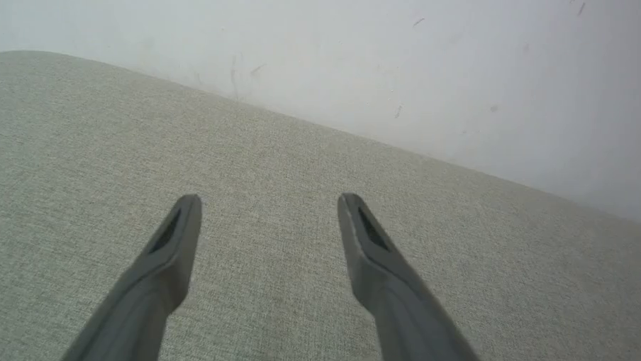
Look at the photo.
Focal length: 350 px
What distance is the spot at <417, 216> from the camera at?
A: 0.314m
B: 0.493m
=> A
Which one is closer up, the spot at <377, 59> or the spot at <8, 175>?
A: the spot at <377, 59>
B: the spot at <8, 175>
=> B
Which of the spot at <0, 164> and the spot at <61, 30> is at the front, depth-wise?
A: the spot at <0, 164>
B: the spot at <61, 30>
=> A
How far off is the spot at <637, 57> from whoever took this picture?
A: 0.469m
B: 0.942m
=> A
